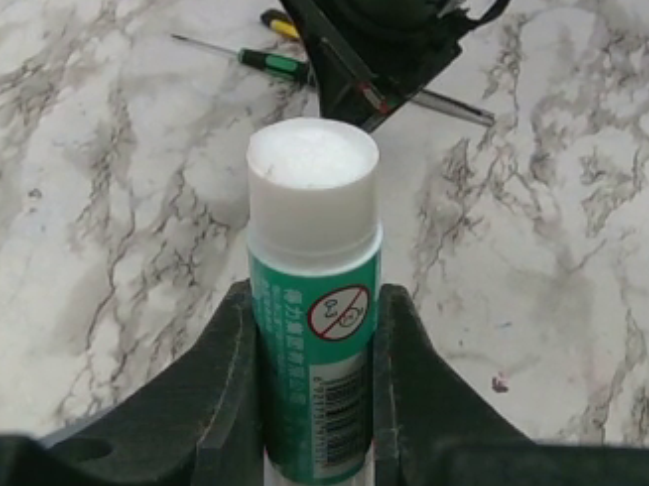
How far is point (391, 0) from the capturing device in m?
0.337

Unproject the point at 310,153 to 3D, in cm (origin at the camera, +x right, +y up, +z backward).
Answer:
(-0.2, 1.2, -10.1)

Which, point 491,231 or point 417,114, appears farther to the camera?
point 417,114

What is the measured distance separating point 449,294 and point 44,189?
9.32 inches

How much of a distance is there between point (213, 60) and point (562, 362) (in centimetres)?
29.2

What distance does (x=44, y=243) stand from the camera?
1.404ft

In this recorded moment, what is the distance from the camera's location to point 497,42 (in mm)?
558

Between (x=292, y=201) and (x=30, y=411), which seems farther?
(x=30, y=411)

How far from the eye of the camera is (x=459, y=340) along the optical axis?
422 millimetres

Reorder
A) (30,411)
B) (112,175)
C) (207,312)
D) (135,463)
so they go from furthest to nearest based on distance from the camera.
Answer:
(112,175), (207,312), (30,411), (135,463)

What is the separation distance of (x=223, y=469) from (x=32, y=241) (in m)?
0.390

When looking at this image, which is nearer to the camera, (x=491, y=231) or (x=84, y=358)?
(x=84, y=358)

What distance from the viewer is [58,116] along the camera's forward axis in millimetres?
477

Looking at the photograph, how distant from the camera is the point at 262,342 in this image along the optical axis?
0.115 meters

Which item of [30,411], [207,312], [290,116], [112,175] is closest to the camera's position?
[30,411]

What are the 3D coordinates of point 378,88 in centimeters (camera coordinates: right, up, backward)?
(2.6, 7.5, -37.1)

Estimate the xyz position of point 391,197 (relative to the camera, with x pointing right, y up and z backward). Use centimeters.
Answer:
(4.1, 2.8, -46.9)

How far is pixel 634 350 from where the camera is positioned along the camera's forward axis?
42.9 cm

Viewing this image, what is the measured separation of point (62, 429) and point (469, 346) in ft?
0.684

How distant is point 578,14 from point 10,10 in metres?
0.413

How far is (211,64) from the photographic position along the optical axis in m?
0.516

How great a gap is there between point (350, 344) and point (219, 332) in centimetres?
1.9

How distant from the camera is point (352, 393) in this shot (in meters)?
0.094
